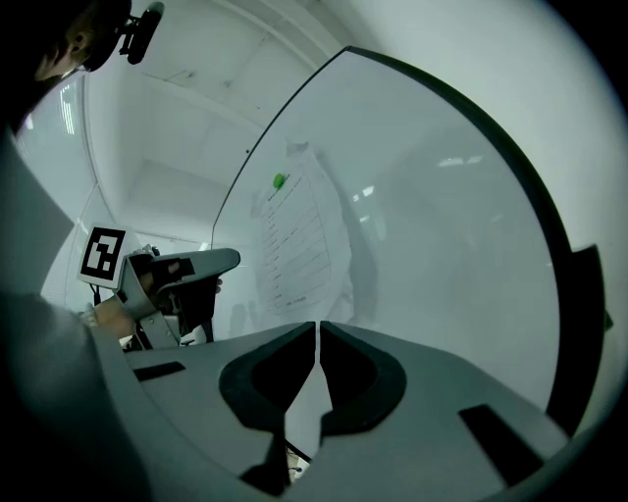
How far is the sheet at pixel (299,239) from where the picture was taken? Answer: I'd estimate 20.5 cm.
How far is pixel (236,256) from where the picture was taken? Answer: I'd estimate 17.4 cm.
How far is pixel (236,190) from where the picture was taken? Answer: I'd estimate 54.7 cm.
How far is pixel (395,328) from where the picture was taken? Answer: I'd estimate 10.4 cm.
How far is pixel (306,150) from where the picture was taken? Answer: I'd estimate 22.4 cm.
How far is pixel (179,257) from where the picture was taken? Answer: I'd estimate 12.6 cm.
